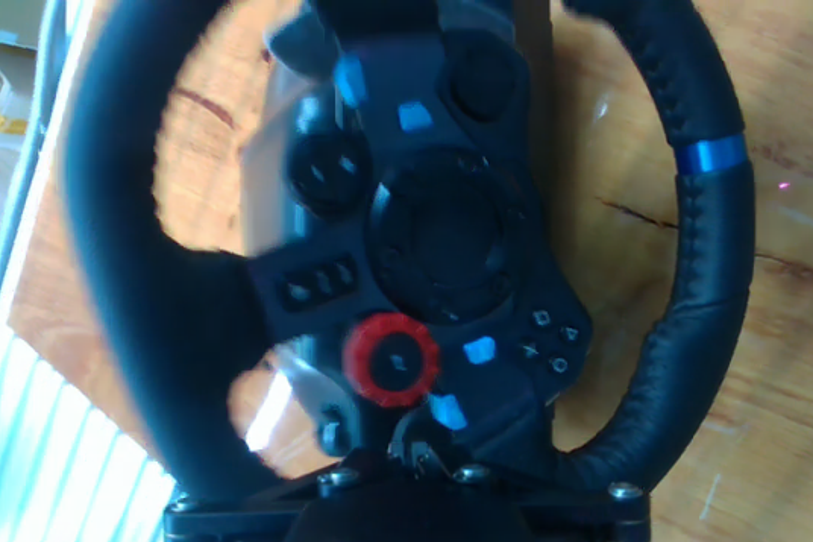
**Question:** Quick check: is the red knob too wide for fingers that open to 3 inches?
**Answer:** no

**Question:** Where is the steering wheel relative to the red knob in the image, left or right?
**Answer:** left

